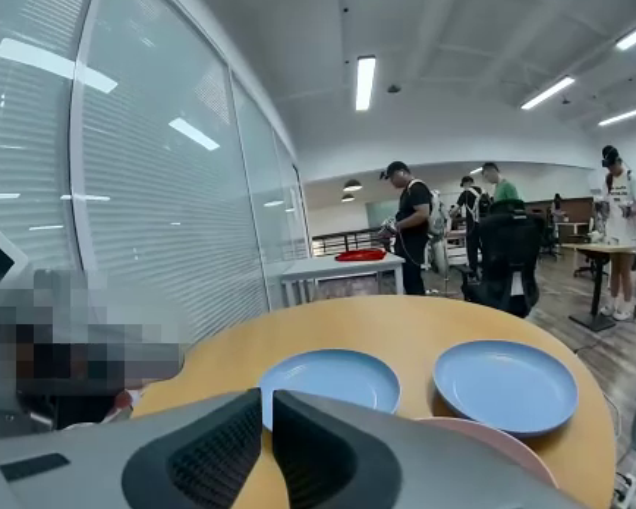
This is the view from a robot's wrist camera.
Question: What depth would a depth sensor at the camera report for the spot at pixel (459, 385) (cm)? Tell me briefly.
Answer: 34.3 centimetres or so.

Question: Check which of the spot at pixel (302, 298) and the spot at pixel (245, 319) is farther from the camera. Tell me briefly.
Answer: The spot at pixel (302, 298) is further away.

Question: How far is it from the spot at pixel (302, 298) over to the spot at pixel (265, 210) (cm)? Tell me briefly.
Answer: Looks like 145.7 centimetres.

